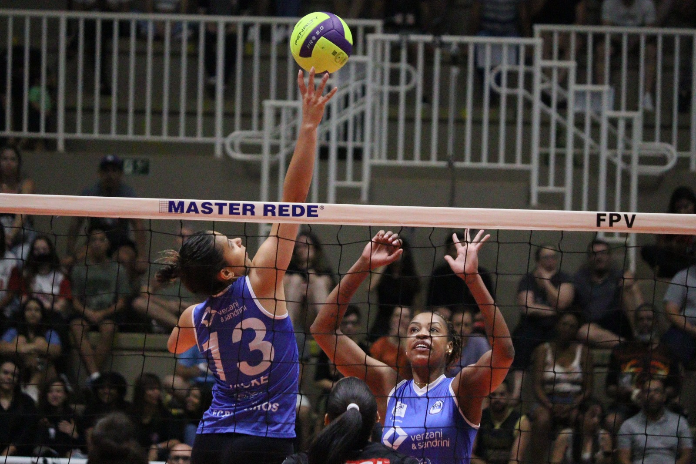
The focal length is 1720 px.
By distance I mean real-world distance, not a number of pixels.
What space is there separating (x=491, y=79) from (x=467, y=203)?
1137 millimetres

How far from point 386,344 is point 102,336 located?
113 inches

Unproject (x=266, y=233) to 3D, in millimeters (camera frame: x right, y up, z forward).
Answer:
(-669, -9, 14109)

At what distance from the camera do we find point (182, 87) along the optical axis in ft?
55.0

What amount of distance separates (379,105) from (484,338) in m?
3.99

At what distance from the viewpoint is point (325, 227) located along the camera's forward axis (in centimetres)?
1495

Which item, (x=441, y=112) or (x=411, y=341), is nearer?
(x=411, y=341)

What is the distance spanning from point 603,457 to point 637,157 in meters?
4.38

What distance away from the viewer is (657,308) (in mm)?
14297

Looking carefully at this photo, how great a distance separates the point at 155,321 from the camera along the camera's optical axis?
540 inches

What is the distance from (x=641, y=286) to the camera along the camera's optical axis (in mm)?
14469

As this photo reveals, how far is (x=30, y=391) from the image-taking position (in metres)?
12.6

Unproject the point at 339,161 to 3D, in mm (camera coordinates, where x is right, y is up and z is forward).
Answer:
(-86, 677, 16562)

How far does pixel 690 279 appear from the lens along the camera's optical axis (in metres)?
12.6

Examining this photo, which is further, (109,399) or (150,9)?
(150,9)

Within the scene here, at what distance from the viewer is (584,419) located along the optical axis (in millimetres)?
11734

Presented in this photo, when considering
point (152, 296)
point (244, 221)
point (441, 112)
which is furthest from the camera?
point (441, 112)

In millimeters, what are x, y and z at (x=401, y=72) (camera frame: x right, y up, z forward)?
(481, 1444, 15531)

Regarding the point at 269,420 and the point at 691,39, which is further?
the point at 691,39

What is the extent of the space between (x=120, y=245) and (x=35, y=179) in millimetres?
2650

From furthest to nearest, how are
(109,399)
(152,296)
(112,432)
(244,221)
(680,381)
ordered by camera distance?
(152,296), (109,399), (680,381), (244,221), (112,432)

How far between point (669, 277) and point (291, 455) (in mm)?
8210

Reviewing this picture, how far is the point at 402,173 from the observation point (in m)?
15.7
